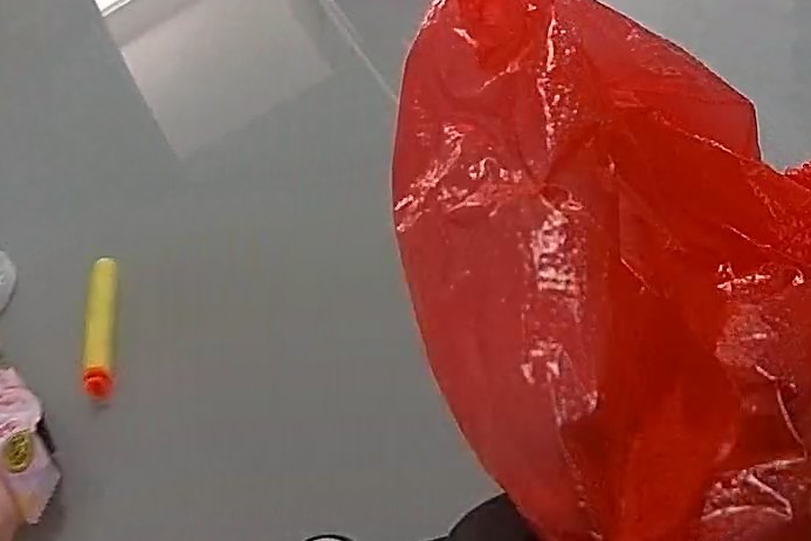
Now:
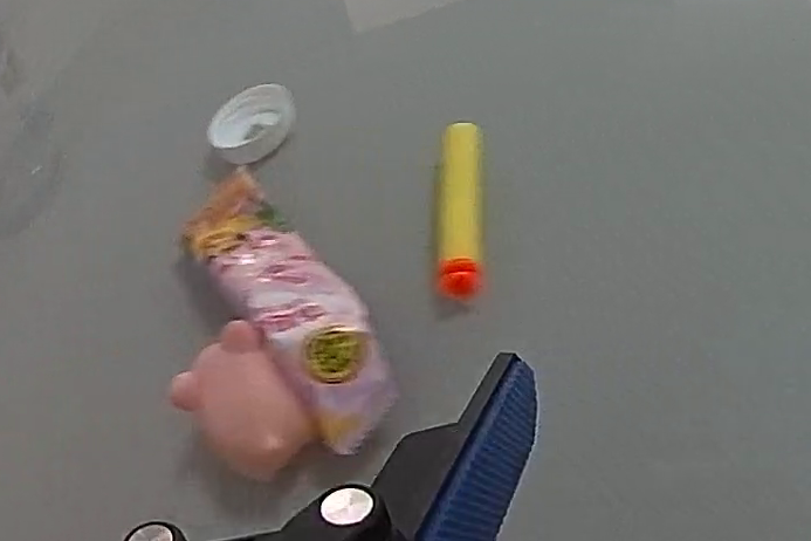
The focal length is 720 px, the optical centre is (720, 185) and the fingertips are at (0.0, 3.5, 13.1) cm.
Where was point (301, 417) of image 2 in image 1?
[9, 500]
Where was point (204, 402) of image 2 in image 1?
out of view
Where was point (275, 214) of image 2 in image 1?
[2, 357]
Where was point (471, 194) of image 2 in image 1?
[106, 314]
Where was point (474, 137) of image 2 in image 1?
[111, 268]
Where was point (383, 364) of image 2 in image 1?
[46, 453]
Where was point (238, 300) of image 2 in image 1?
out of view
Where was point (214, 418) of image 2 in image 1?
out of view
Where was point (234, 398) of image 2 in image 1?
out of view
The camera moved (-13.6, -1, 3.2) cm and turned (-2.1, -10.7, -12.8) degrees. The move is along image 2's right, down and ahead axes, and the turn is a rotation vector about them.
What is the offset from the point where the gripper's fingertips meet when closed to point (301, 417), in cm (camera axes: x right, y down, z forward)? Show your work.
In image 1: (9, 500)
Lens distortion: too large to triangulate
Estimated depth ≈ 16.1 cm
Right of the camera ≈ -11.2 cm
Down from the camera ≈ 6.2 cm
From the fingertips = (right, down, depth) - fingertips = (-11.2, 6.2, 16.1) - (0.0, 3.5, 13.1) = (-11.2, 2.7, 3.0) cm
If I closed now, would that point be between the fingertips? no
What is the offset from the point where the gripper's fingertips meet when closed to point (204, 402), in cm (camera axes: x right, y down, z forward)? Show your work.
In image 1: out of view, so can't triangulate
Estimated depth ≈ 15.2 cm
Right of the camera ≈ -14.0 cm
Down from the camera ≈ 5.9 cm
From the fingertips = (right, down, depth) - fingertips = (-14.0, 5.9, 15.2) - (0.0, 3.5, 13.1) = (-14.0, 2.4, 2.1) cm
If I closed now, would that point be between the fingertips? no
